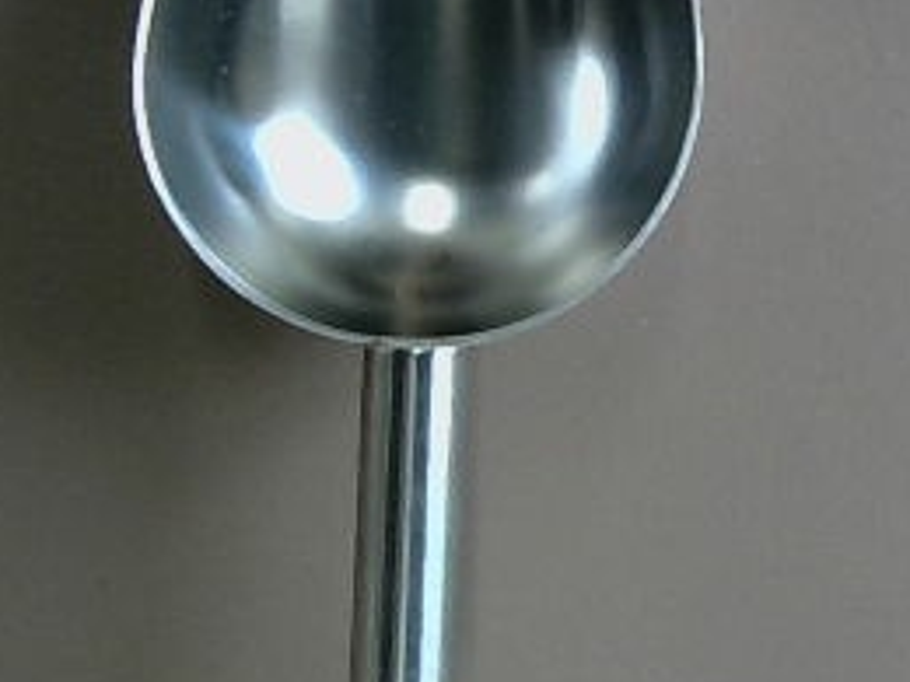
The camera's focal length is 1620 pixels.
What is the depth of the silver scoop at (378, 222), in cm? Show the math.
True size ≈ 7.9 cm
Opposite edges: (152, 177), (615, 270)
Size in the image = √((615 − 152)² + (270 − 177)²) = 472 px
Distance from the camera = focal length × true size / size in the image = 1620 × 7.9 / 472 = 27.1 cm
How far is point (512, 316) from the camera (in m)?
0.279
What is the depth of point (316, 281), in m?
0.276
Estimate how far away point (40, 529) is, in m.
0.322
